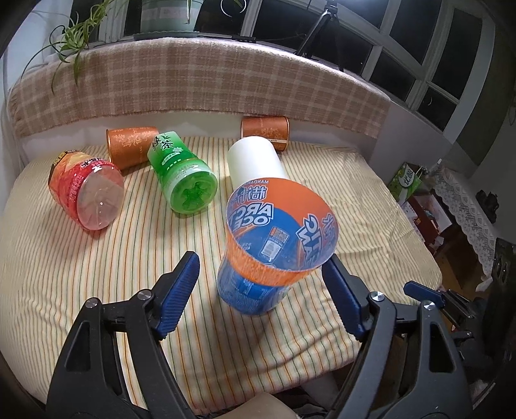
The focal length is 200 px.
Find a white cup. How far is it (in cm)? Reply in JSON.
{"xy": [255, 158], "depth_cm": 23.3}
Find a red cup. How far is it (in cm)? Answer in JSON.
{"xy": [87, 190], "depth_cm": 14.4}
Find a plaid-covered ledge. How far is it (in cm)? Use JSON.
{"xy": [193, 77], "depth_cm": 26.1}
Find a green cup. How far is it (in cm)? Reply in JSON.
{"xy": [184, 171], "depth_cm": 19.6}
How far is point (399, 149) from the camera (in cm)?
55.4
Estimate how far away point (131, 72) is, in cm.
21.3
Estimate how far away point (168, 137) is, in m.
0.244
